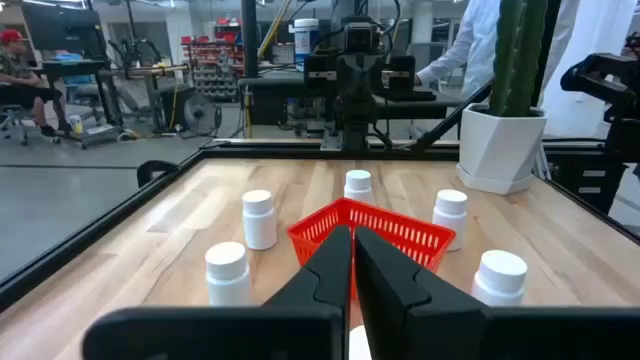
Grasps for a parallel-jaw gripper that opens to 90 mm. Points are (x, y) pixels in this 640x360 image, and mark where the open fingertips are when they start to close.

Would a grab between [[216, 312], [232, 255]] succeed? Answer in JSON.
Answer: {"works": true}

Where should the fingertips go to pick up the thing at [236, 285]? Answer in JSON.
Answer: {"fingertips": [[195, 289], [261, 272]]}

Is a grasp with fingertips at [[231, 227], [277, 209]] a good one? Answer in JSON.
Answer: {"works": true}

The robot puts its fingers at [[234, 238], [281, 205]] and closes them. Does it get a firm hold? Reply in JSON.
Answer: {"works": true}

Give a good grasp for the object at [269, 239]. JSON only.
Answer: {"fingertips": [[234, 224], [285, 217]]}

